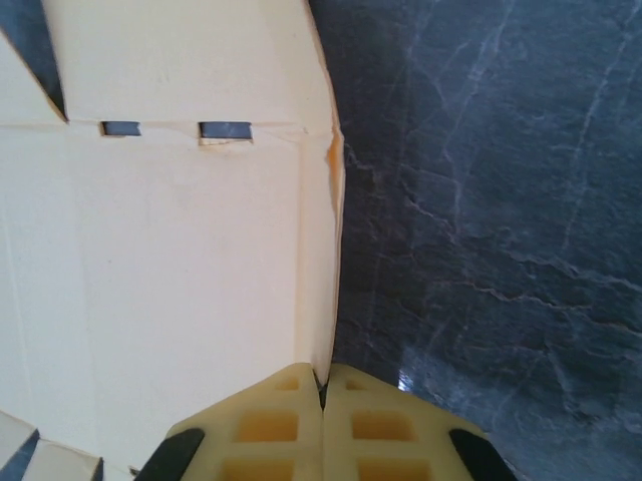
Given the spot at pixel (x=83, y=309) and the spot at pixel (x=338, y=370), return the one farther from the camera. spot at pixel (x=83, y=309)
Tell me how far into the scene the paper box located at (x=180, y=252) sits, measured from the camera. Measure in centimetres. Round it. 13
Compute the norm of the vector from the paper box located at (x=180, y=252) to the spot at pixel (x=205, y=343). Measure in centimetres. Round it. 3
